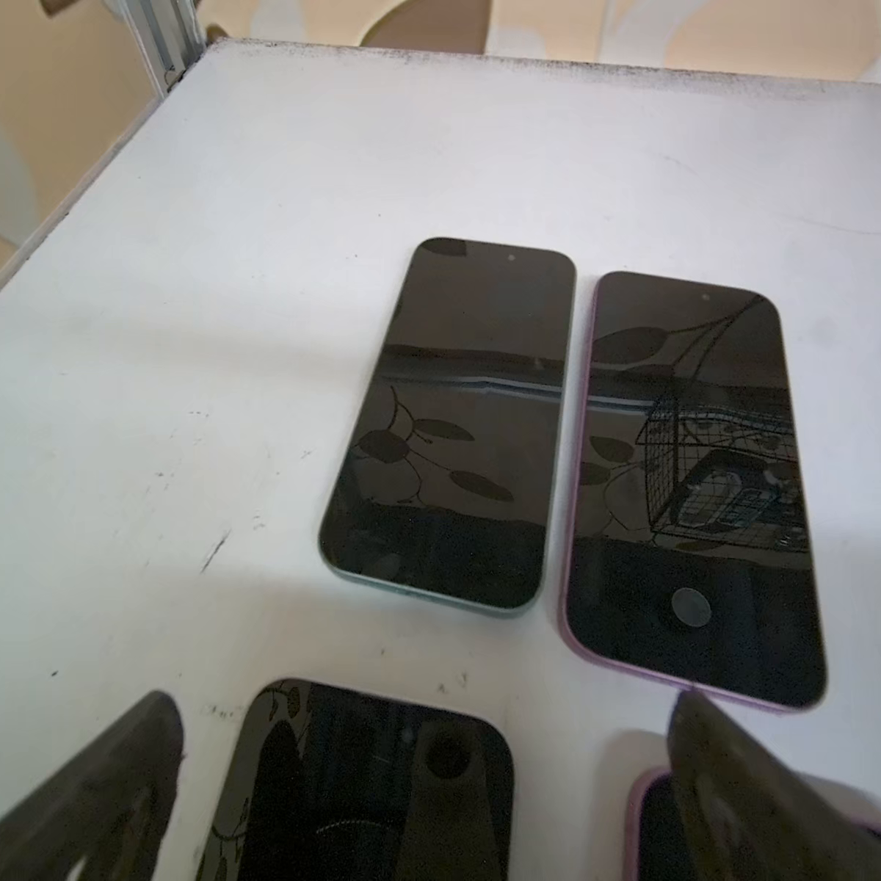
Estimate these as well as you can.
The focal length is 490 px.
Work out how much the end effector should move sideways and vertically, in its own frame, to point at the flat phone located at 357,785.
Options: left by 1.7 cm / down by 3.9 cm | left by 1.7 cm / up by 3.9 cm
left by 1.7 cm / down by 3.9 cm
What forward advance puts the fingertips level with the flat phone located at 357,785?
1.0 cm
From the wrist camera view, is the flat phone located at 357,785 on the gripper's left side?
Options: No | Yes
Yes
